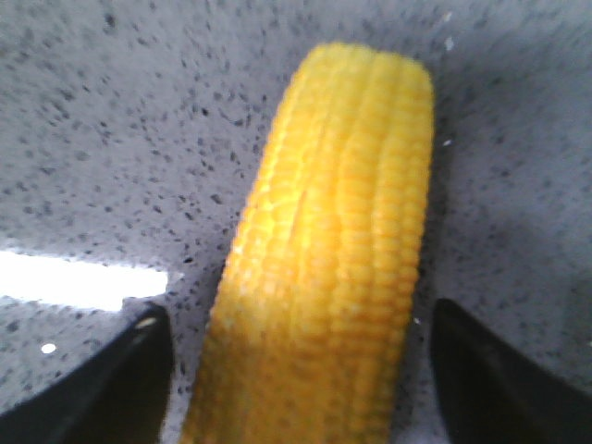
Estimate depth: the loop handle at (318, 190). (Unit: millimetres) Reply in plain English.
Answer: I'd need a view that shows the loop handle, and this one doesn't.
Where in the image can you see the cob?
Answer: (333, 268)
Depth estimate for pixel (480, 104), please. (Unit: millimetres) Reply in plain English.
Answer: It's 148 millimetres away.
